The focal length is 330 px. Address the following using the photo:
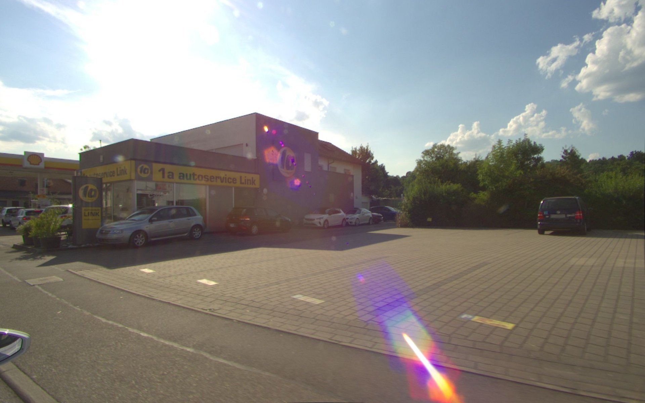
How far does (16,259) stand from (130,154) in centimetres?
600

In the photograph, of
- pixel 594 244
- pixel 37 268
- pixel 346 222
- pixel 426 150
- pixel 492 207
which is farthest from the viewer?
pixel 426 150

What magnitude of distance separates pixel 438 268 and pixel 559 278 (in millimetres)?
2161

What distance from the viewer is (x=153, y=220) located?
12.8 metres

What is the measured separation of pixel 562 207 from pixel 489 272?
11.0m

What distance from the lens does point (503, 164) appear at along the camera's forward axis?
67.4 ft

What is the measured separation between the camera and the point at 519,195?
1944 centimetres

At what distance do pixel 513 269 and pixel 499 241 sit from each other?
670 centimetres

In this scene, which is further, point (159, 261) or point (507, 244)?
point (507, 244)

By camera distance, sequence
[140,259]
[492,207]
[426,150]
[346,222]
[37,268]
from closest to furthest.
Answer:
[37,268]
[140,259]
[492,207]
[346,222]
[426,150]

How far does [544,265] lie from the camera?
720cm

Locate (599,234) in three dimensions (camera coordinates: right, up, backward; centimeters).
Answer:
(1239, -115, -1480)

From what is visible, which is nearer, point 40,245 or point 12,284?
point 12,284

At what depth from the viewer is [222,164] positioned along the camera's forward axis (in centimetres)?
1825

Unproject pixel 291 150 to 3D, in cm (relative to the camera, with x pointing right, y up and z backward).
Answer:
(-218, 375, -2264)

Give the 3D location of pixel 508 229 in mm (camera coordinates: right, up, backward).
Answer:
(10975, -1225, -19466)

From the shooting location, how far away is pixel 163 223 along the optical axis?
13.2 m

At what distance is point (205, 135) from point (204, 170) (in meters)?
7.17

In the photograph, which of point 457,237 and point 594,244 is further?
point 457,237

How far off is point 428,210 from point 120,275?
19.1m

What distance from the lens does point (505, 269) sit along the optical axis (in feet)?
22.4

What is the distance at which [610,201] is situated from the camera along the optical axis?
55.8 ft

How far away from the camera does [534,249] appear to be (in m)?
10.2
